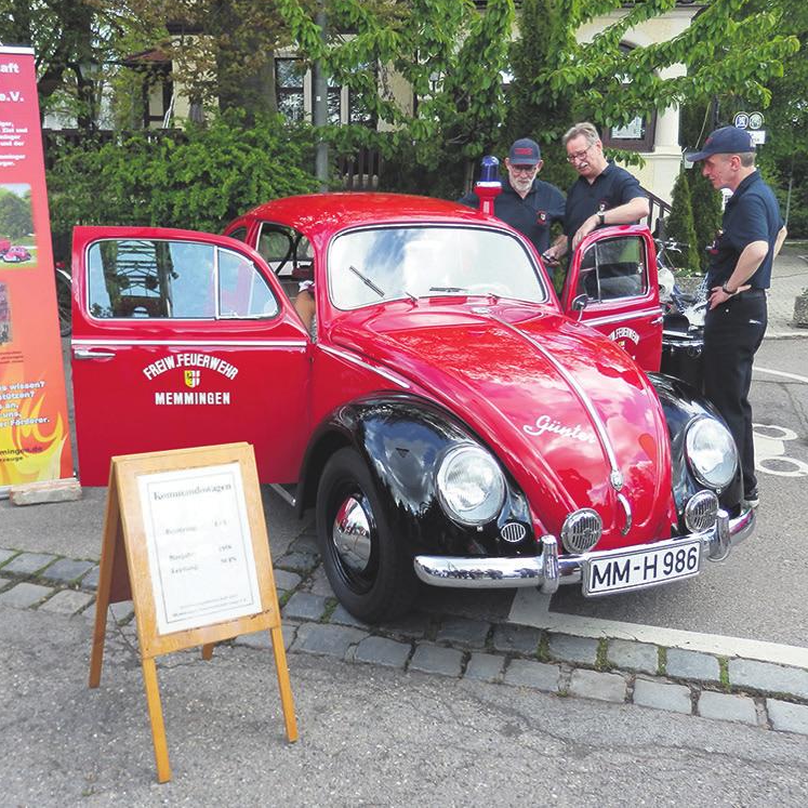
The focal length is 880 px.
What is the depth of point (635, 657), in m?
3.643
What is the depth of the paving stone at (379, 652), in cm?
367.0
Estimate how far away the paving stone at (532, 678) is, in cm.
352.0
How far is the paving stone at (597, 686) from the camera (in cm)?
344.3
